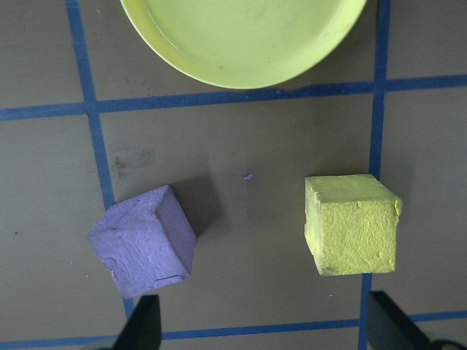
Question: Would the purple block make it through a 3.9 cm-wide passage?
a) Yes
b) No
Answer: b

